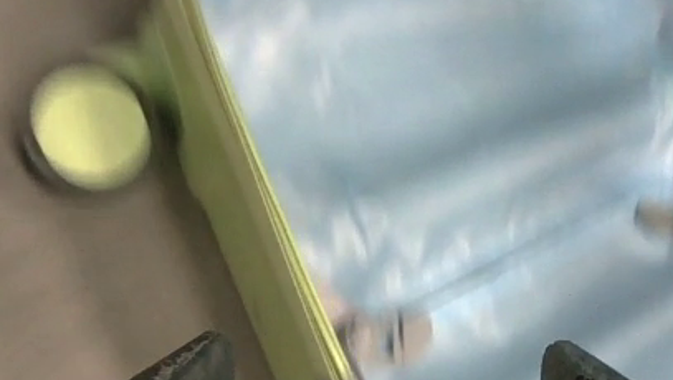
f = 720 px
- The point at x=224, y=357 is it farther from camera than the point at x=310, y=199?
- no
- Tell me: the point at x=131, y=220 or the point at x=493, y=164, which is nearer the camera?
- the point at x=131, y=220
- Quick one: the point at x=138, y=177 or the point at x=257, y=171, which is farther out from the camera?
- the point at x=138, y=177
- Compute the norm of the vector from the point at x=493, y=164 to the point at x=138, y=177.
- 21.1 cm
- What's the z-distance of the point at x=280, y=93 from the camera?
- 39.2 cm
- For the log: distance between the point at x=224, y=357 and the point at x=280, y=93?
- 26.7 cm
